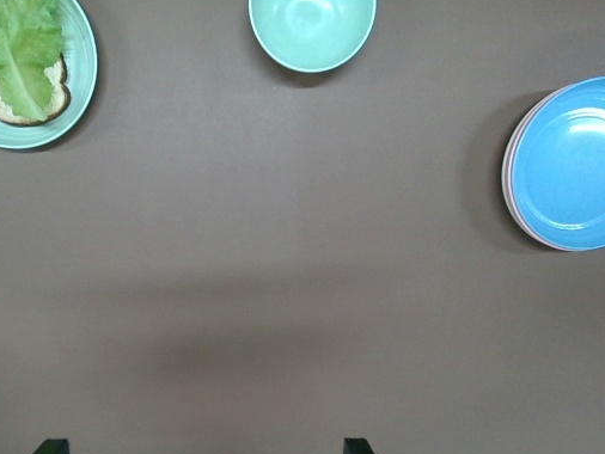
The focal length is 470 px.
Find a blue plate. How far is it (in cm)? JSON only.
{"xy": [563, 167], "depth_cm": 56.7}
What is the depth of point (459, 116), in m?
0.561
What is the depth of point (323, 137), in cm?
56.4
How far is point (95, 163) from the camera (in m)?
0.566
